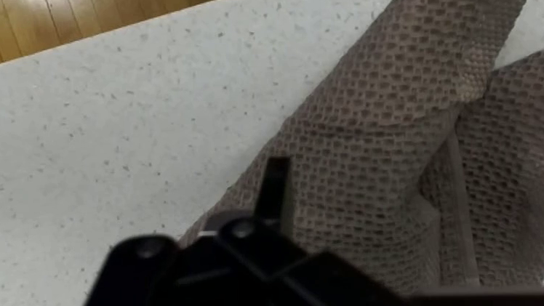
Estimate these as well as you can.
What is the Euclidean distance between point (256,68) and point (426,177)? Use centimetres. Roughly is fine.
10cm
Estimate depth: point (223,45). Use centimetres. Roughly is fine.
27cm
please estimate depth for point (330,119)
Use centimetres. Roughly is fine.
22cm
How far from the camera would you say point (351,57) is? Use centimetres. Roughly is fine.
22cm
